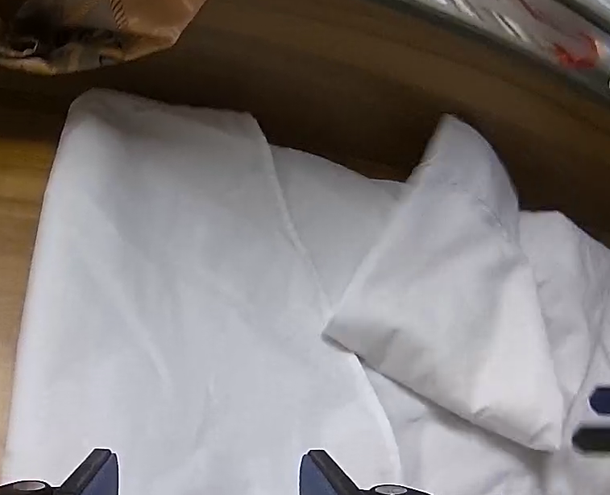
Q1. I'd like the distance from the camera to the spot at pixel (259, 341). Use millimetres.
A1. 304

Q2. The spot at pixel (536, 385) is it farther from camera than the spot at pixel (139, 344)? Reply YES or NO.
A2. YES

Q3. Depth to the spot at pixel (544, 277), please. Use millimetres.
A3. 436

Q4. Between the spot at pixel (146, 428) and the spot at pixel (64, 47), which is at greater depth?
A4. spot at pixel (64, 47)

